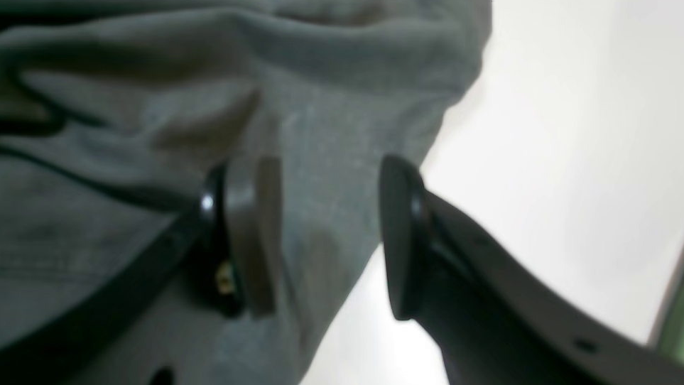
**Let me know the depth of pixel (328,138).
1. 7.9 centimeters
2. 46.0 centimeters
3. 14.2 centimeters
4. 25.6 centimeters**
3

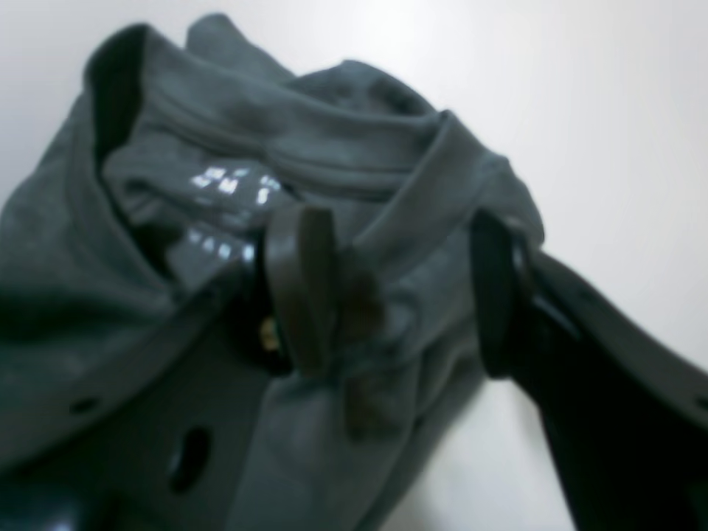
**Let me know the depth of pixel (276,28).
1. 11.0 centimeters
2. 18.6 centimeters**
2

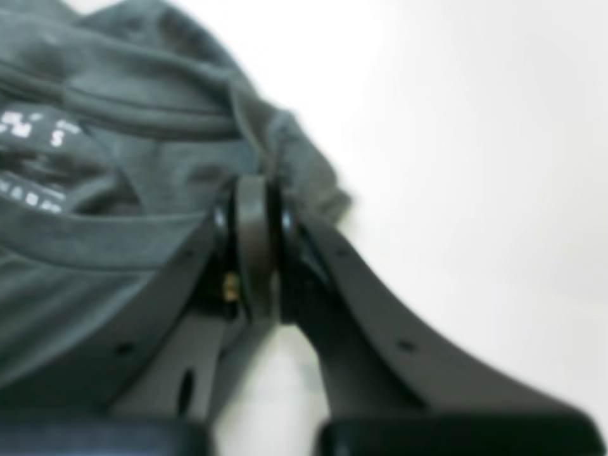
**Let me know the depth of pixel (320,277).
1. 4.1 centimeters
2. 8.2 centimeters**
2

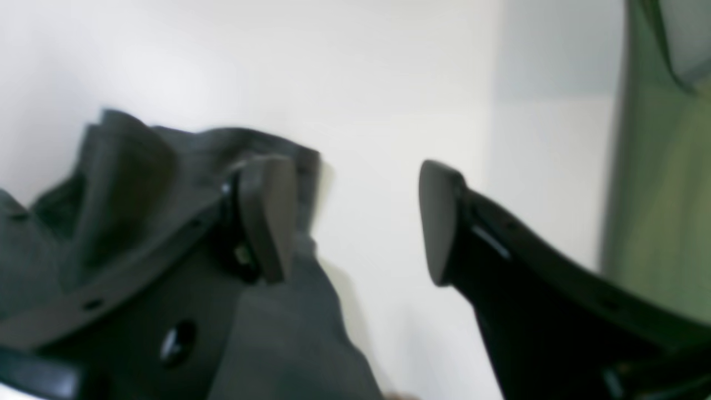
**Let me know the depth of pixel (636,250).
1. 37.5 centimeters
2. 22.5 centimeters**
2

